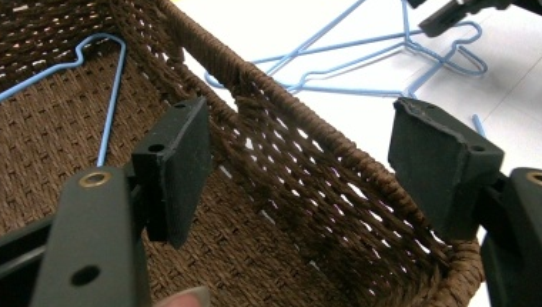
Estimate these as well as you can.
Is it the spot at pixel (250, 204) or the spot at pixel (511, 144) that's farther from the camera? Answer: spot at pixel (511, 144)
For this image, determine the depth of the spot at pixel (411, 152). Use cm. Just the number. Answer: 10.1
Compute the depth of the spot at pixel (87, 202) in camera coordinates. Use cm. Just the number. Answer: 6.7
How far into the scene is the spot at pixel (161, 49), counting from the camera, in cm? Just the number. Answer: 25.9
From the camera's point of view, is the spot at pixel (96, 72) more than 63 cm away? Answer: Nope.
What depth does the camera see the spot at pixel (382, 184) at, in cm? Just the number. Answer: 13.2
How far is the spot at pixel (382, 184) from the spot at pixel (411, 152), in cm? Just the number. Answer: 3.4
